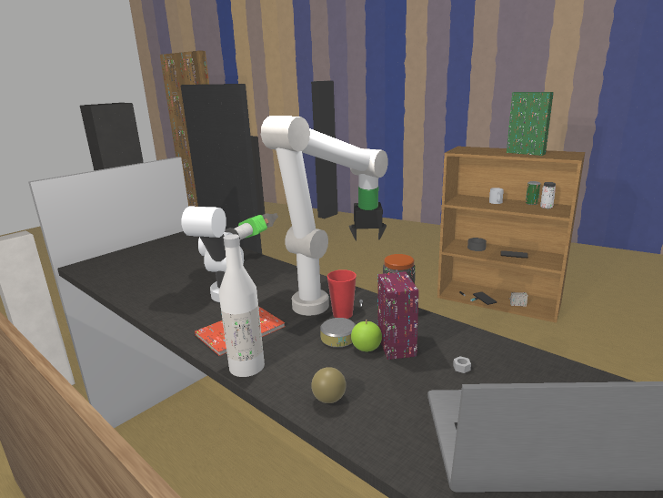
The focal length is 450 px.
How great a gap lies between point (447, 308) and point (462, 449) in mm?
2106

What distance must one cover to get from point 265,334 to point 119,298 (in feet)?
1.683

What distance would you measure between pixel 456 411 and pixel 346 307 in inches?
16.27

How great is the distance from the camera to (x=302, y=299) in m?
1.210

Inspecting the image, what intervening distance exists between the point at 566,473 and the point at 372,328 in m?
0.462

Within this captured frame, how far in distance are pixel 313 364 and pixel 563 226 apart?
2080 mm

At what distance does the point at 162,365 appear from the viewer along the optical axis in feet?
6.479

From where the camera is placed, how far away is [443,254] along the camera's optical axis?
8.833 ft

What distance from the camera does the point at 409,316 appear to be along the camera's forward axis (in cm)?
97.1

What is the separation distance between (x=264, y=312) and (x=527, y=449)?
2.413 feet

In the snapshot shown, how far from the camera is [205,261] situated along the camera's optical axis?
126.4cm

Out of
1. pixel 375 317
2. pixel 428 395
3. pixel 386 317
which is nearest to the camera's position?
pixel 428 395

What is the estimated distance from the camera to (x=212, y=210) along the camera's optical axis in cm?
114.1

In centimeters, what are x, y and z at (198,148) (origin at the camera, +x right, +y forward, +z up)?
(-72.7, 250.0, 54.7)

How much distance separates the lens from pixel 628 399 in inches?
23.02

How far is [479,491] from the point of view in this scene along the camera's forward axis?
0.679m

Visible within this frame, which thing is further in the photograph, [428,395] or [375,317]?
[375,317]

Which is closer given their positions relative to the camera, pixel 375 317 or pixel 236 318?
pixel 236 318

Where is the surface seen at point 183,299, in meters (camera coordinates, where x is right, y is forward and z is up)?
(-0.426, 1.316, -0.147)

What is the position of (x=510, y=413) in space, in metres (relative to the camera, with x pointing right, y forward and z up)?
(0.239, 0.603, -0.220)

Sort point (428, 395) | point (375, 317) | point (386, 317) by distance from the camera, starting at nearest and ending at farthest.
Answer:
1. point (428, 395)
2. point (386, 317)
3. point (375, 317)

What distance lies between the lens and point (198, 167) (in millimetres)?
2553
